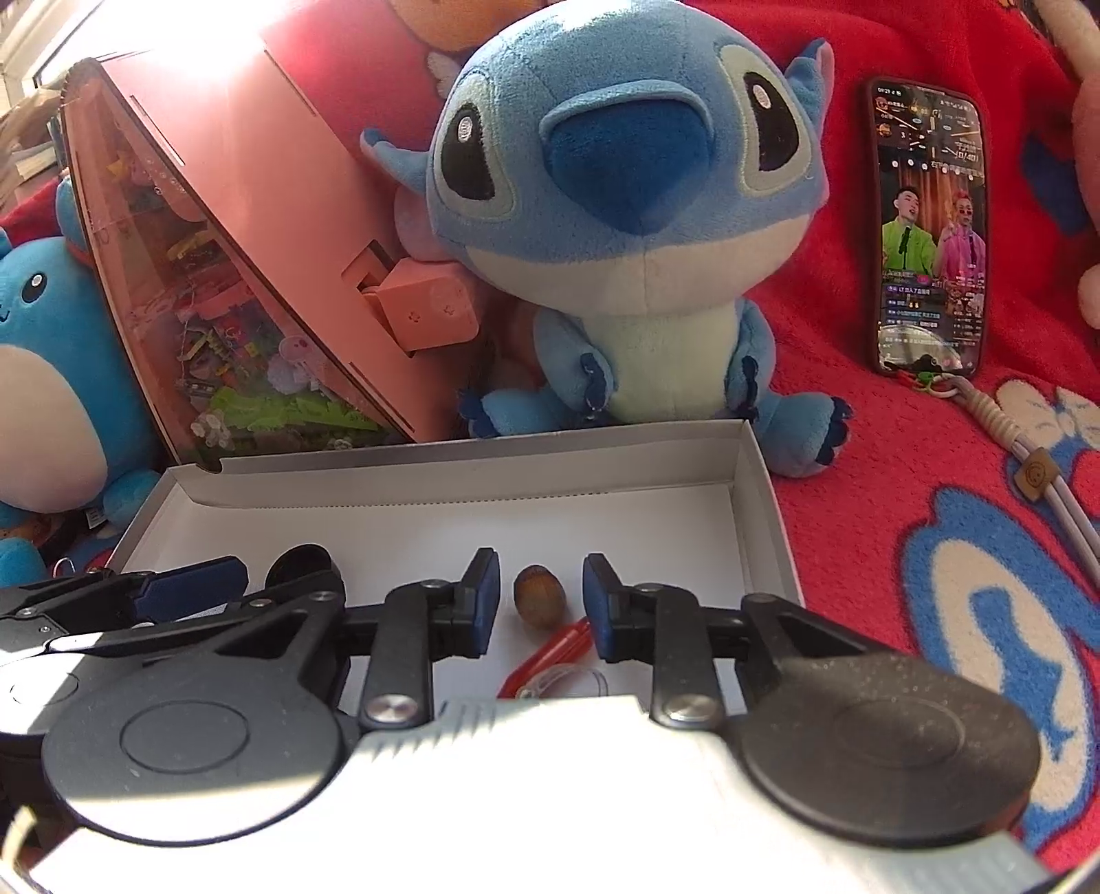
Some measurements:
I need the actual distance from the brown acorn-like nut at x=540, y=597 to the phone at x=926, y=131, not the on-screen one. Use a full sentence.
The straight-line distance between the brown acorn-like nut at x=540, y=597 and the phone at x=926, y=131 is 287 mm.
narrower than 40 mm, the brown acorn-like nut?
Yes
Tell me the distance from the camera to the brown acorn-like nut. Use a full sentence.
Seen from the camera, the brown acorn-like nut lies at a depth of 163 mm.
